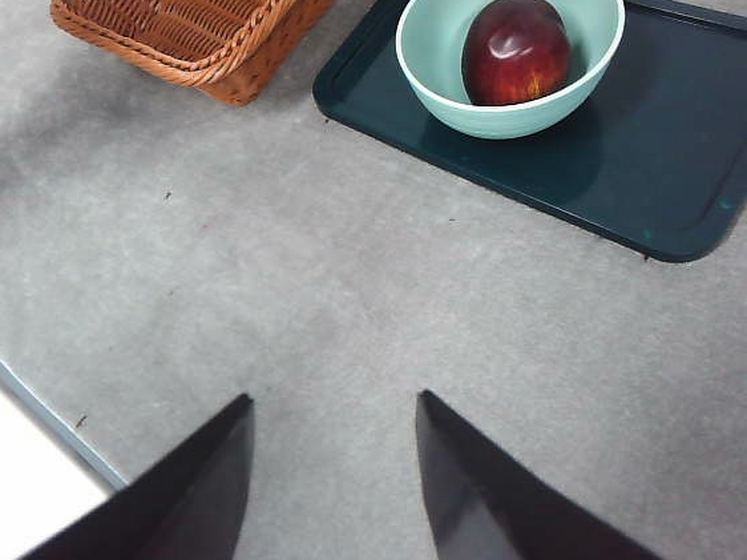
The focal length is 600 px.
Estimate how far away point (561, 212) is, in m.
0.329
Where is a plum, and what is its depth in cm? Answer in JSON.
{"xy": [516, 49], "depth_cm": 31.8}
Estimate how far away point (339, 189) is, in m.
0.383
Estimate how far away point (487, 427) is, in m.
0.297
